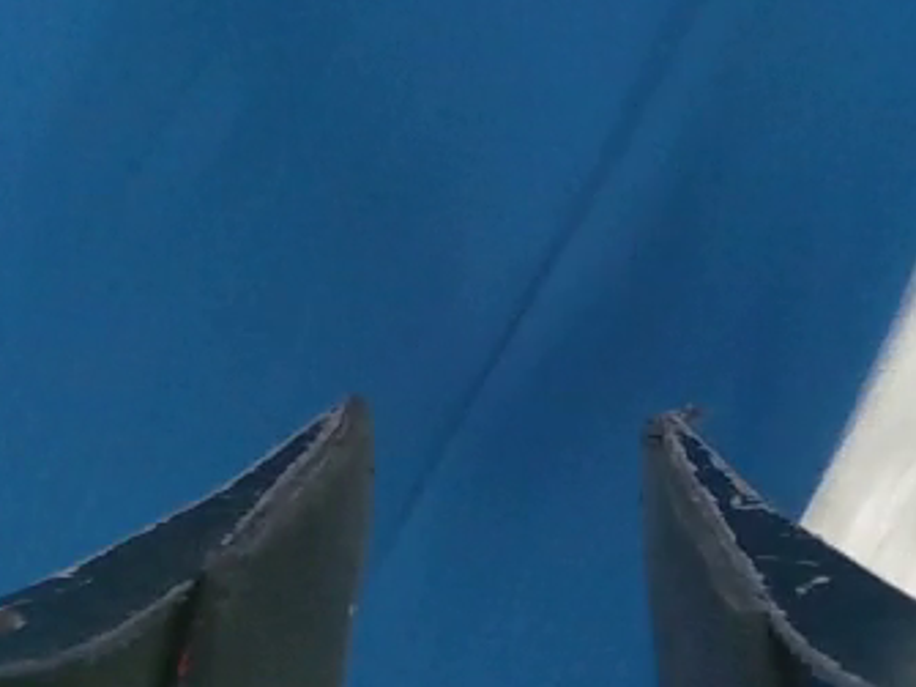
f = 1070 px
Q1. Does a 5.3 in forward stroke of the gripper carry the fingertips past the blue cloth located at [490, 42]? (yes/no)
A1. No

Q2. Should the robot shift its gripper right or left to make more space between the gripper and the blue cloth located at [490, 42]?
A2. right

